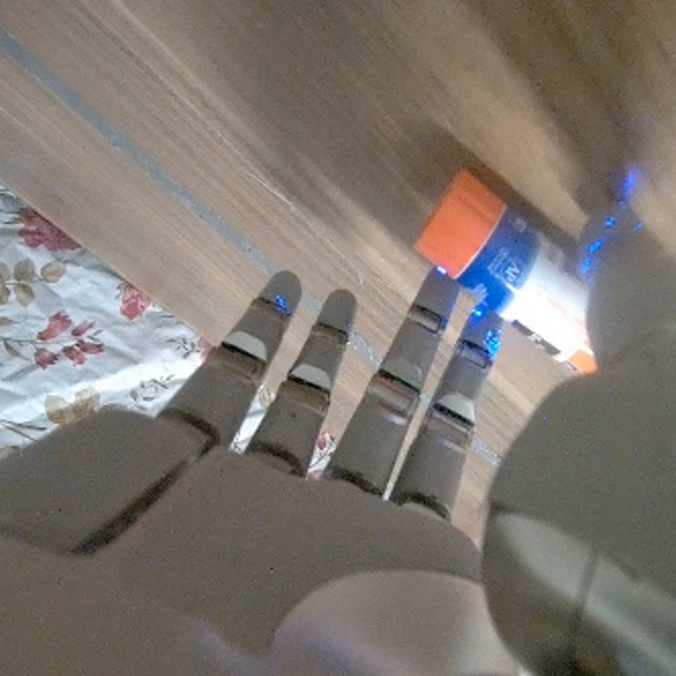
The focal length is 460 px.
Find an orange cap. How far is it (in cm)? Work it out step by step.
Position in the image: (465, 216)
Endpoints: (436, 210), (485, 240)
Apparent span = √((485 - 436)² + (240 - 210)²) = 57 px
True span ≈ 1.6 cm
Distance from the camera = focal length × true span / apparent span = 460 × 1.6 / 57 = 12.9 cm
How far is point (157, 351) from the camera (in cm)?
47.1
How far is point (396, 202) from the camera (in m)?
0.170
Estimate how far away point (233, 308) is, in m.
0.354
